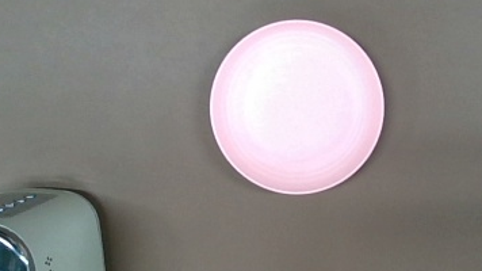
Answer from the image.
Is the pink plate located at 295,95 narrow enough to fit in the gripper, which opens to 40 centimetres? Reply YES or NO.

YES.

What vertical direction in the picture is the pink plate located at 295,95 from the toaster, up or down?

Up.

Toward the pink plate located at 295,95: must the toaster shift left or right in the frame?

Right.

